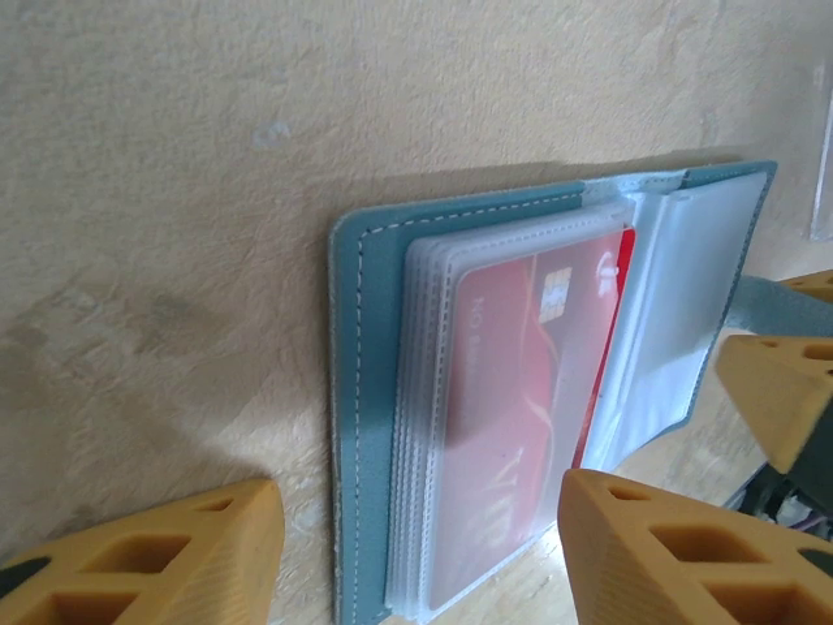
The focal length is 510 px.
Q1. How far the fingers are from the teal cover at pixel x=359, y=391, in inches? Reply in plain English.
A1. From the end effector fingertips to the teal cover at pixel x=359, y=391 it is 0.9 in.

